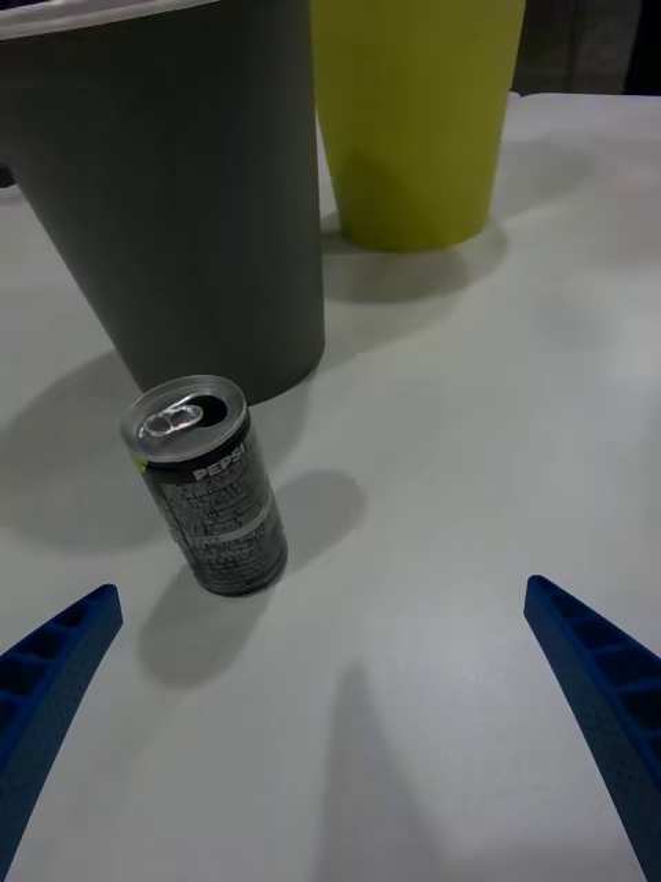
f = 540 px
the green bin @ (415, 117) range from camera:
435 mm
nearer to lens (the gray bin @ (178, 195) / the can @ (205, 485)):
The can
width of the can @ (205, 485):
49 mm
